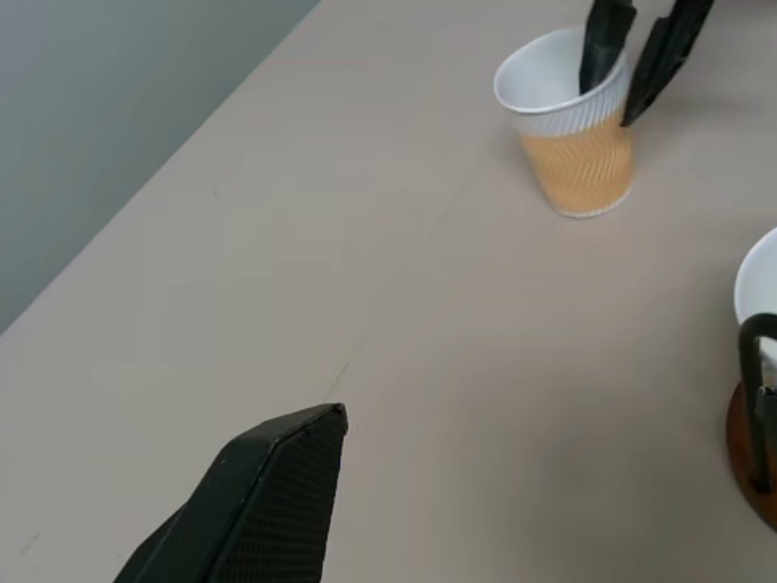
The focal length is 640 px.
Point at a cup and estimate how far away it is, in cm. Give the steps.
Pixel: (575, 140)
Edge pixels: (543, 38), (622, 199)
Size in the image = sqrt((622 - 543)^2 + (199 - 38)^2) = 179 px
Physical size: about 9.9 cm
Depth = focal length * physical size / size in the image = 640 * 9.9 / 179 = 35.4 cm
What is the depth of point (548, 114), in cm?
31.7
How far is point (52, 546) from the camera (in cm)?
38.0
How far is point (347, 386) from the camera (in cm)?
36.4
